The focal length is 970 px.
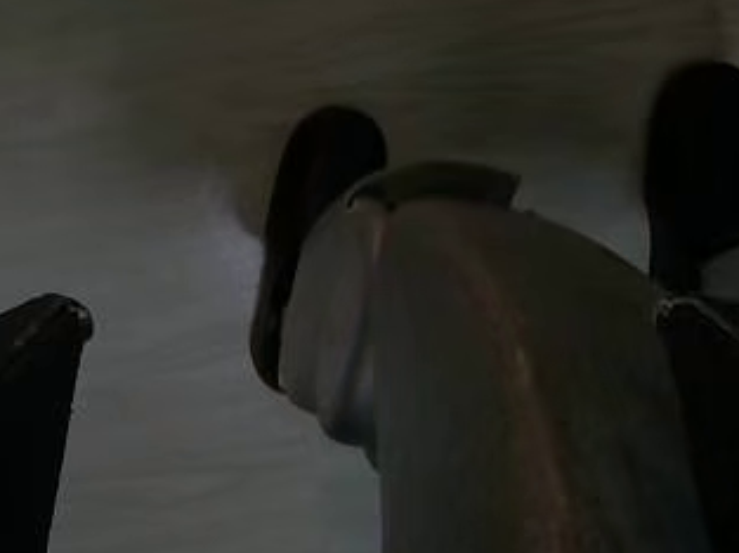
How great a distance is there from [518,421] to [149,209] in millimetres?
496

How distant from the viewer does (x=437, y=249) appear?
0.224 metres

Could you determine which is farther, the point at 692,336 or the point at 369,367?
the point at 369,367

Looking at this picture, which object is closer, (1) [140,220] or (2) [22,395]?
(2) [22,395]

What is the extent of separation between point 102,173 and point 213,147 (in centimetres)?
7.2

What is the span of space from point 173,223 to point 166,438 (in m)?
0.148

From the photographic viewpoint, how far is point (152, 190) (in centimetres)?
60.6

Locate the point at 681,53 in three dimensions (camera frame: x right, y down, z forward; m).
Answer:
(0.201, -0.145, 0.629)

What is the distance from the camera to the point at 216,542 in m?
0.676

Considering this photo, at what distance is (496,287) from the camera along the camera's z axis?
186mm

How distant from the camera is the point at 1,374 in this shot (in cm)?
8.4

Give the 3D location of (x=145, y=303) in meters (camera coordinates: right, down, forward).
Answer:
(-0.146, 0.017, 0.624)

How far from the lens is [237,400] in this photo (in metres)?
0.649

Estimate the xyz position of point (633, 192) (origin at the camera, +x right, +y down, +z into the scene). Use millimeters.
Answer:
(175, -56, 650)

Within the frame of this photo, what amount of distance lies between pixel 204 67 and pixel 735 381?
0.532 m

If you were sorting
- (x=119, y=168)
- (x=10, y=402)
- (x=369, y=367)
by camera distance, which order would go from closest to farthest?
(x=10, y=402), (x=369, y=367), (x=119, y=168)

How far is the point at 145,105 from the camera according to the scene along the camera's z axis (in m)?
0.593

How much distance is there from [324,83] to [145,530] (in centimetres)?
32.8

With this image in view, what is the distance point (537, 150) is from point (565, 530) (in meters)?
0.525

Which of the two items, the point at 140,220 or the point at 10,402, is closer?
the point at 10,402

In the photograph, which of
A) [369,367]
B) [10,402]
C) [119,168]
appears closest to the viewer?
[10,402]

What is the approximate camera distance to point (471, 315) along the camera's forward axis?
0.181 m

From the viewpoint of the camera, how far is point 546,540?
0.416ft
